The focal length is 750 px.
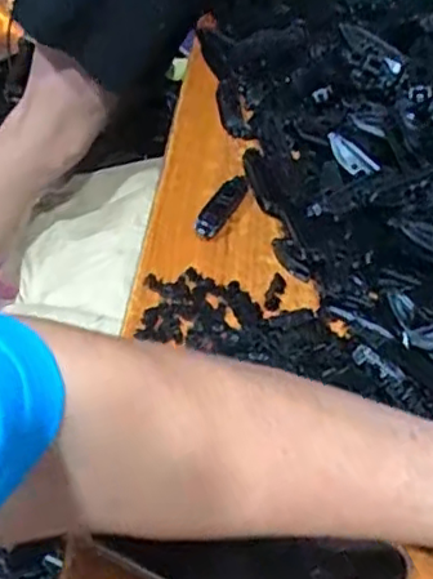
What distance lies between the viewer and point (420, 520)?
1.104 feet

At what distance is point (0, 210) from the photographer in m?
0.932

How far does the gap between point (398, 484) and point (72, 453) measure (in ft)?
0.475

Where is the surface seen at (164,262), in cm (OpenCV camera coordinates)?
(-4.0, -2.1, 57.4)

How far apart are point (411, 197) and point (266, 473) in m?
0.340

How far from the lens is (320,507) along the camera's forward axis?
316 millimetres

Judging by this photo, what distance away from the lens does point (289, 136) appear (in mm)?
691

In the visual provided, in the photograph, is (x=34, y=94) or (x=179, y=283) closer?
(x=179, y=283)

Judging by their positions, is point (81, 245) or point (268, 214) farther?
point (81, 245)

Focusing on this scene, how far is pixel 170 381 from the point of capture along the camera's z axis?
0.282 meters

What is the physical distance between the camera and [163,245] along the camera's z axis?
1.940 feet

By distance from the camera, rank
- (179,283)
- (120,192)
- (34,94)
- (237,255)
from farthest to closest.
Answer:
(120,192), (34,94), (237,255), (179,283)

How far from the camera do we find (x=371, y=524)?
329mm

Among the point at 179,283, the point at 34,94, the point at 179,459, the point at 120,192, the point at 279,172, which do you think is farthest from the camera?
the point at 120,192

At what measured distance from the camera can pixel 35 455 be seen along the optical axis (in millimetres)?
258

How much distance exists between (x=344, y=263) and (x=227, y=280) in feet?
0.290

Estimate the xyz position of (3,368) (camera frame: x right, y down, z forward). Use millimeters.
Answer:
(-71, 26, 248)

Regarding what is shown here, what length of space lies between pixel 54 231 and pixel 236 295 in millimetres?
493

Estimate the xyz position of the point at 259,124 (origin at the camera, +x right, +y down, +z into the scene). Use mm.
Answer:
(41, -159, 721)

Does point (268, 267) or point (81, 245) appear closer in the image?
point (268, 267)

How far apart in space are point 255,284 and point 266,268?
0.069ft

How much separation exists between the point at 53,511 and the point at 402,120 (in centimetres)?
47.9

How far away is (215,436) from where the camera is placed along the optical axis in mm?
285
